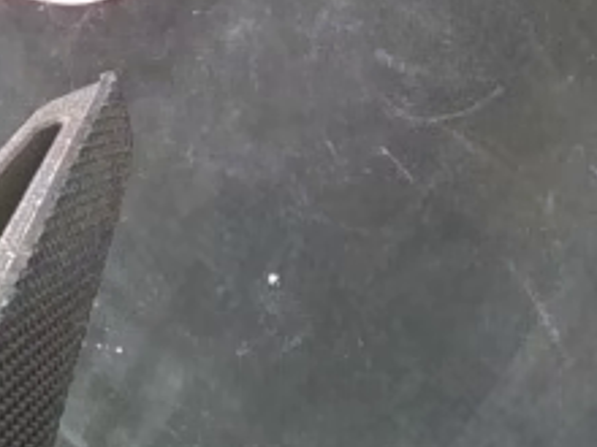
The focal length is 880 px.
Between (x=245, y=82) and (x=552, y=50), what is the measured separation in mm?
97

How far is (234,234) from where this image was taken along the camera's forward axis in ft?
0.944

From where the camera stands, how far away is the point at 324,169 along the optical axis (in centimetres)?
27.5

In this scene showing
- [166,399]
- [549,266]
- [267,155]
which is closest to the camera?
[549,266]

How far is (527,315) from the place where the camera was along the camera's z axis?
0.837 feet

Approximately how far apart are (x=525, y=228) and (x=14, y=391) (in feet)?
0.602

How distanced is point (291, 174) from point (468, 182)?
0.184 ft

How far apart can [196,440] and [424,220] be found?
0.351 feet

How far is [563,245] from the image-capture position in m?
0.249

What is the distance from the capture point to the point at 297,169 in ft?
0.912

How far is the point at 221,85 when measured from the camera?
285 mm

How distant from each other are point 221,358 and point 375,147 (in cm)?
8.7

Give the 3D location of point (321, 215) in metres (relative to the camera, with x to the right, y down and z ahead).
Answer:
(0.008, -0.003, 0.276)

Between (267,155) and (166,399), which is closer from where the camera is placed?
(267,155)

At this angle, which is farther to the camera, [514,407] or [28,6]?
[28,6]

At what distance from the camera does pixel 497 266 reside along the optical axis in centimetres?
25.7

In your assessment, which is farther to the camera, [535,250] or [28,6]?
[28,6]

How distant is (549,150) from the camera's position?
0.248m

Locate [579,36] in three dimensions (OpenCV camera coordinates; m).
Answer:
(0.080, -0.053, 0.242)

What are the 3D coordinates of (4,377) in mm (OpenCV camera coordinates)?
(-30, 16, 96)

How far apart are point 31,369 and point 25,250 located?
0.044 ft

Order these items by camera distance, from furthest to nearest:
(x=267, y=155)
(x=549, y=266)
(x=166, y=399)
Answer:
(x=166, y=399), (x=267, y=155), (x=549, y=266)

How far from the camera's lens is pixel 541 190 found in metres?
0.250
